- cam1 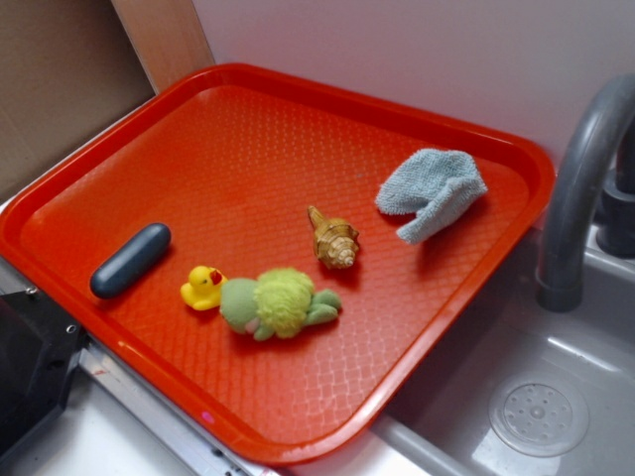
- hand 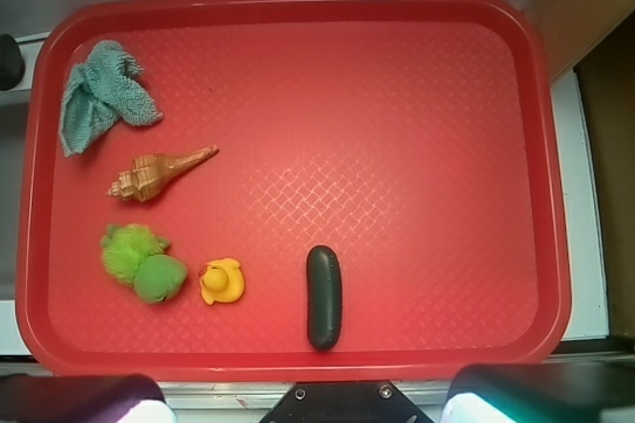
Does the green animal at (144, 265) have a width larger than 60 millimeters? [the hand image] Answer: No
